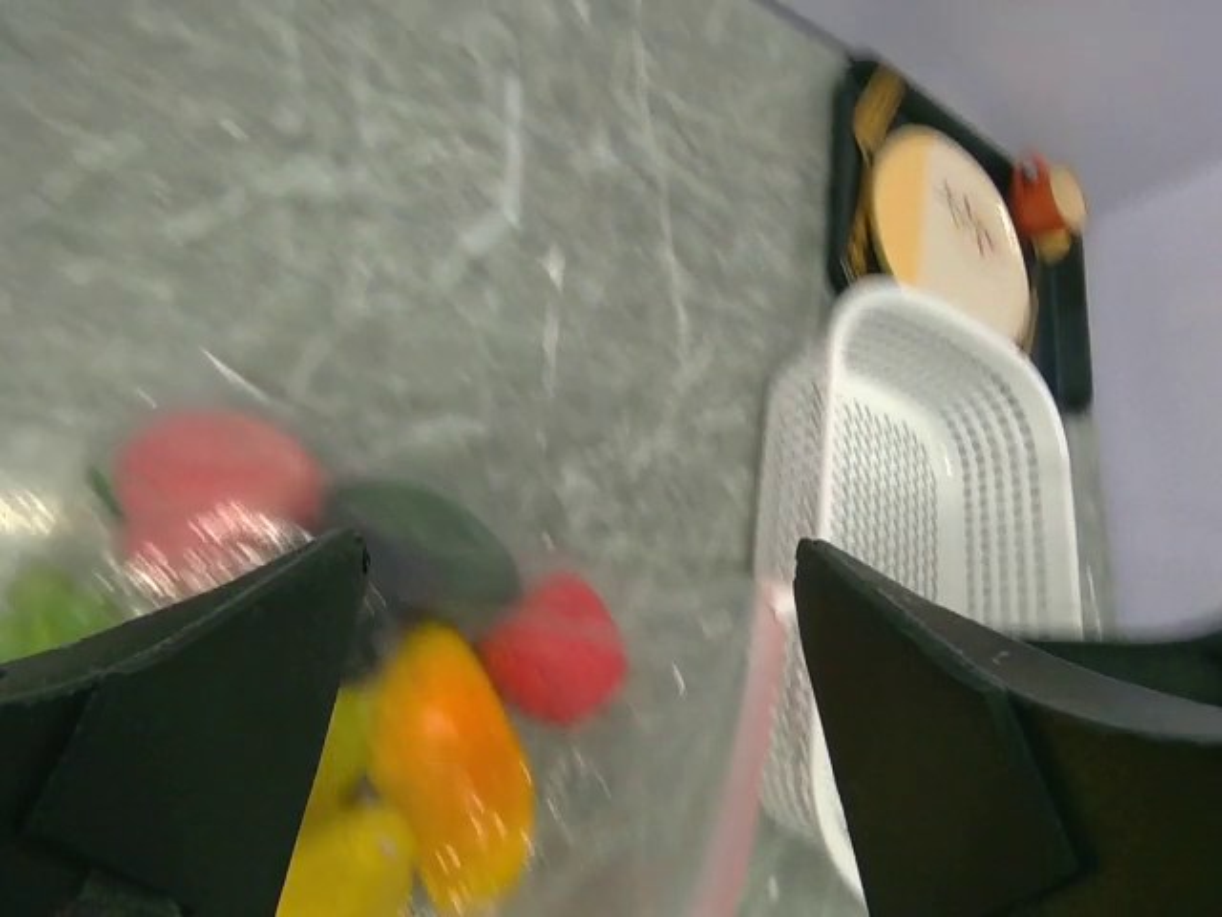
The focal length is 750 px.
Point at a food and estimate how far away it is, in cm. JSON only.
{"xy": [451, 768], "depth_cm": 29.1}
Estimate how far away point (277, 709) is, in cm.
11.2
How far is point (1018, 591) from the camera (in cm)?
52.1
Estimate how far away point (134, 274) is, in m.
0.325
